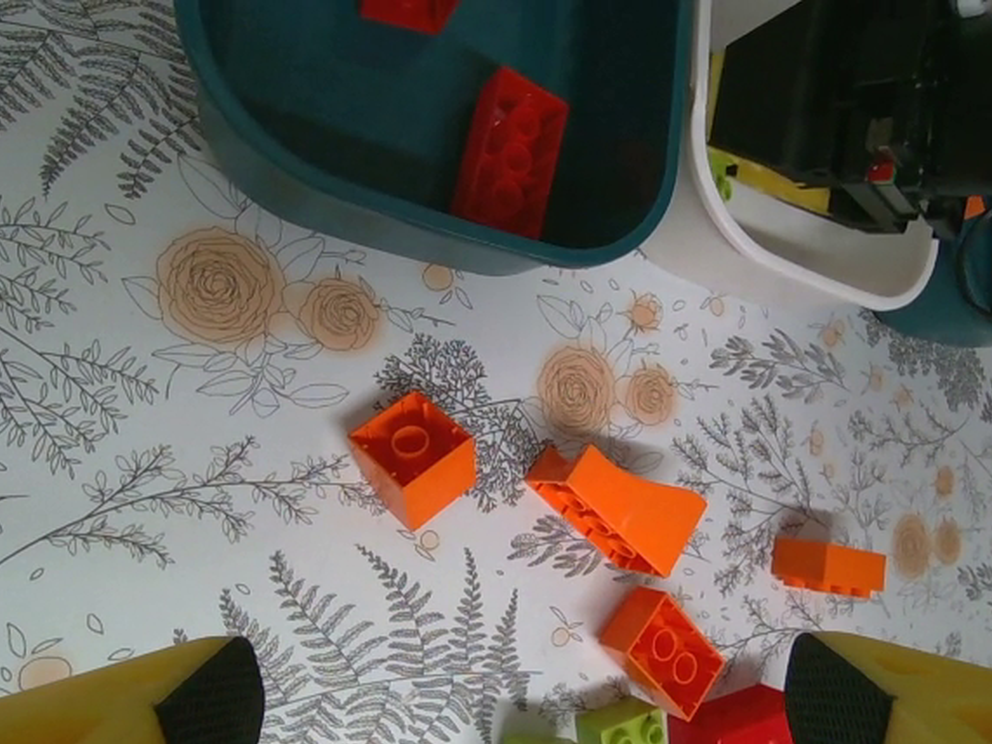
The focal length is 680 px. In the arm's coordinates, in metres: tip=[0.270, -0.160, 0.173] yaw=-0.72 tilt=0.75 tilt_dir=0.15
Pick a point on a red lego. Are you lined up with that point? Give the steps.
Red lego: at (516, 131)
Spot straight below the gripper: (279, 562)
Offset right in the image ≈ 0.079 m
Offset up in the image ≈ 0.161 m
Image right, in the arm's axes = (cos(yaw), sin(yaw)) = (cos(-0.72), sin(-0.72)) = (0.752, -0.659)
Image up, in the arm's axes = (-sin(yaw), cos(yaw)) = (0.659, 0.752)
Move = offset right × image right + offset up × image up = 0.079 × (0.752, -0.659) + 0.161 × (0.659, 0.752) = (0.166, 0.069) m
Target = tip + move = (0.270, -0.160) + (0.166, 0.069) = (0.436, -0.091) m
Length of the move = √(0.166² + 0.069²) = 0.180 m
Lined up (within 0.02 m)? 0.180 ≥ 0.02, so no
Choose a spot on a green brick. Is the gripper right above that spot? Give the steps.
Green brick: at (626, 730)
Spot straight below the gripper: (279, 562)
Offset right in the image ≈ 0.133 m
Offset up in the image ≈ -0.076 m
Image right, in the arm's axes = (cos(yaw), sin(yaw)) = (cos(-0.72), sin(-0.72)) = (0.752, -0.659)
Image up, in the arm's axes = (-sin(yaw), cos(yaw)) = (0.659, 0.752)
Move = offset right × image right + offset up × image up = 0.133 × (0.752, -0.659) + (-0.076) × (0.659, 0.752) = (0.050, -0.145) m
Target = tip + move = (0.270, -0.160) + (0.050, -0.145) = (0.320, -0.305) m
Length of the move = √(0.050² + (-0.145)²) = 0.153 m
Lined up (within 0.02 m)? 0.153 ≥ 0.02, so no
